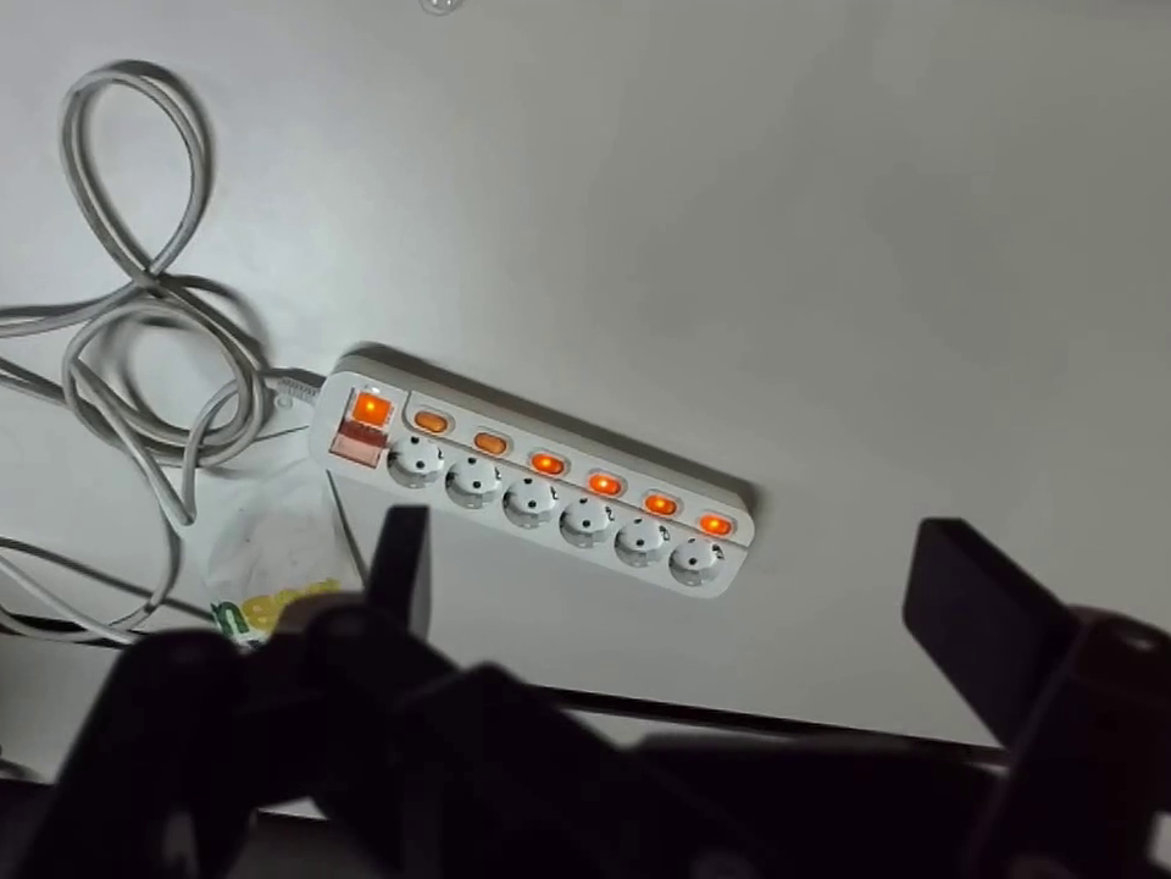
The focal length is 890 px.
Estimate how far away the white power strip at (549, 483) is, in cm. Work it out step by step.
Physical size ≈ 31.4 cm
Endpoints: (318, 398), (745, 555)
Apparent size = √((745 - 318)² + (555 - 398)²) = 455 px
Depth = focal length × physical size / apparent size = 890 × 31.4 / 455 = 61.4 cm
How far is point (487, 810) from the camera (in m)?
0.088
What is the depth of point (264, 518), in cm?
65.9
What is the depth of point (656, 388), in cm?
62.2
